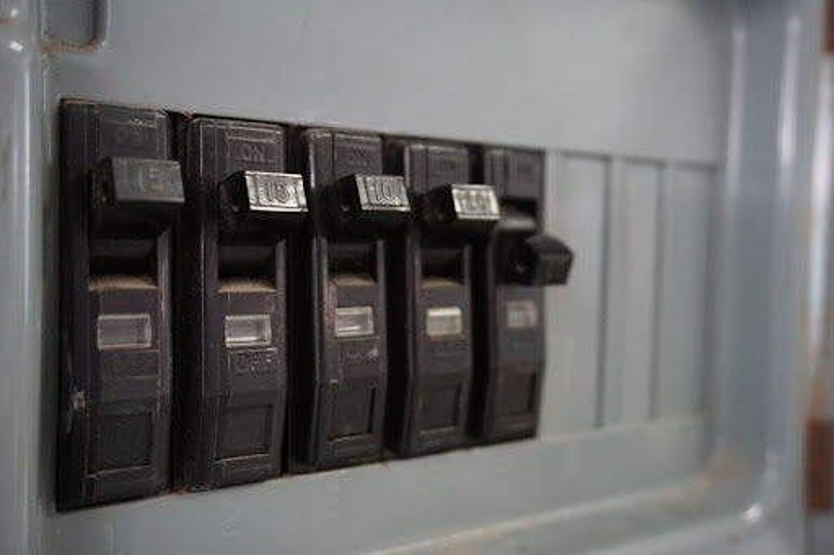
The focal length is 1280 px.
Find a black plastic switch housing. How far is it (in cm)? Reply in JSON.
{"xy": [116, 303], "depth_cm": 19.0}
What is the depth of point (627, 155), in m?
0.257
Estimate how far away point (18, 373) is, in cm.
18.0
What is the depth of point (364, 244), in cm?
21.4
